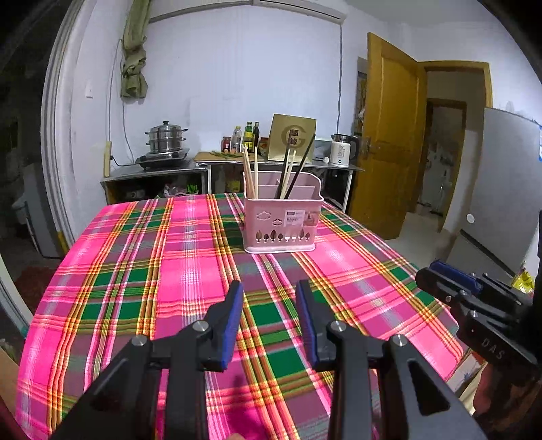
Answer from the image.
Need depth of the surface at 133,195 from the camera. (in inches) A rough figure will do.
48 in

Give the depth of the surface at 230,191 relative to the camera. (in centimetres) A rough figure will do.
161 cm

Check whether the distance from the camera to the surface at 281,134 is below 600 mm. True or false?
false

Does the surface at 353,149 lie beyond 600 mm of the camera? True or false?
true

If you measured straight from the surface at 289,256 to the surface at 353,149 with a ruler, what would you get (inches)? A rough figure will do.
51 in

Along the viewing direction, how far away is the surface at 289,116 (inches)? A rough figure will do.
45 in

